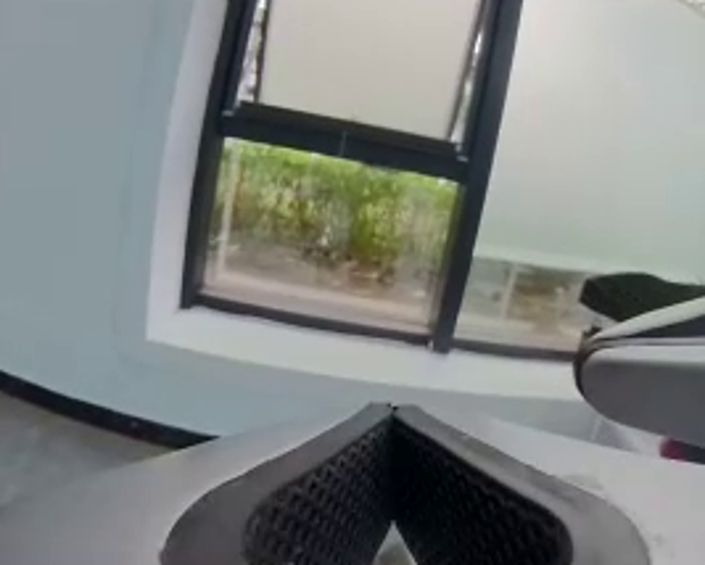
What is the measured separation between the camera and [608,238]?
138.0 cm

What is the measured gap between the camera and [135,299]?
1.107 meters

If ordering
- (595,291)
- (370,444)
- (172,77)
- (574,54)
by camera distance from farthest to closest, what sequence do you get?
(574,54), (595,291), (172,77), (370,444)

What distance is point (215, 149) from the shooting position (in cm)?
126.4

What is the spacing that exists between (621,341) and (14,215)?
4.860 feet

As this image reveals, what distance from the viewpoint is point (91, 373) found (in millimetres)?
1185

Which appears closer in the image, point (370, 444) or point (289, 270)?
point (370, 444)

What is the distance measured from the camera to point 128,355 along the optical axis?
115.9 centimetres

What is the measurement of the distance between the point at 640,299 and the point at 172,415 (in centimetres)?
143.5

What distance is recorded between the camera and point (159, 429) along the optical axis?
1231 mm

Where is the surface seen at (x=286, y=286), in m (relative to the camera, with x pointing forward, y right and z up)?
(1.474, -0.241, -0.017)

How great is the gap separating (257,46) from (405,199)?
0.762 meters

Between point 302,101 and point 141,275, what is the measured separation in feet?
2.548

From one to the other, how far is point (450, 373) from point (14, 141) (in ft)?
5.057

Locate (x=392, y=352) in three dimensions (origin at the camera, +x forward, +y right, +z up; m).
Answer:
(1.366, 0.133, -0.239)

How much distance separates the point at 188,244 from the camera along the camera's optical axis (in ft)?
4.316

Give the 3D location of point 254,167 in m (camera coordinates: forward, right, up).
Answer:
(1.354, -0.348, 0.396)

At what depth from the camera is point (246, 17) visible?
3.669ft

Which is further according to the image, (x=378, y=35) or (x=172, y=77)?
(x=378, y=35)

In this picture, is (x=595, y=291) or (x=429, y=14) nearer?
(x=595, y=291)

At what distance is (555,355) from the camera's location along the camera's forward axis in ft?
4.793

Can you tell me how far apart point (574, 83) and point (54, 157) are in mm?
1732

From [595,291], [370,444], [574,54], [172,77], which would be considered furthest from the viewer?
[574,54]
